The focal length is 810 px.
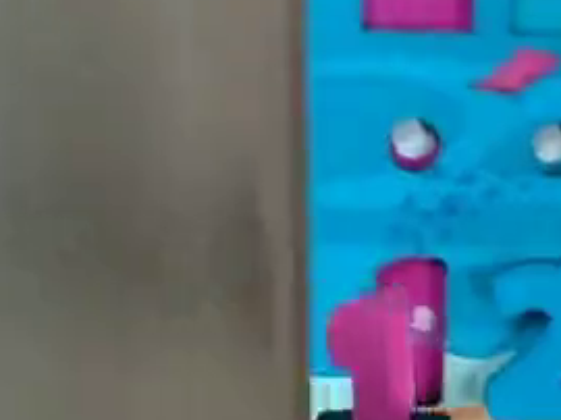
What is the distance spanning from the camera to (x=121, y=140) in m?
0.201

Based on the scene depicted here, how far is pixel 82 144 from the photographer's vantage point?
203mm

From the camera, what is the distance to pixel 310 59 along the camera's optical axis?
0.183 m

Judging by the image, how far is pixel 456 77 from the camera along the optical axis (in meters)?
0.177

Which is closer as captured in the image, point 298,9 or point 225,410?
point 298,9

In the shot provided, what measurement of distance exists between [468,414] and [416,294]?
34 mm

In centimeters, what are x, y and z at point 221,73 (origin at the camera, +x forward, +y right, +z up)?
(19.3, -1.3, 3.2)

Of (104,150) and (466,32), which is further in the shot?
(104,150)

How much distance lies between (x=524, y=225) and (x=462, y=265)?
0.017 m

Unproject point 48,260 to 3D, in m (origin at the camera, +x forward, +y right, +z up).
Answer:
(0.212, -0.056, -0.012)

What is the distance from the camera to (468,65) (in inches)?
6.94

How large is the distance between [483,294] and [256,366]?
0.198 feet

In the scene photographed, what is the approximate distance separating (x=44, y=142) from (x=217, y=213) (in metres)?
0.044

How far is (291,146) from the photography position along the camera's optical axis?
0.193 meters

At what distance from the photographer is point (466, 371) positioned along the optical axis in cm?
19.3

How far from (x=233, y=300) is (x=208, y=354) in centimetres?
1.6

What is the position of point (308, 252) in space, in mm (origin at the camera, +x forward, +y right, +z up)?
(198, 7, -10)

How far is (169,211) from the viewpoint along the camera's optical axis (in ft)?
0.665

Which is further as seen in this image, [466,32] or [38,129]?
[38,129]

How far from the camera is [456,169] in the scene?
0.182 m
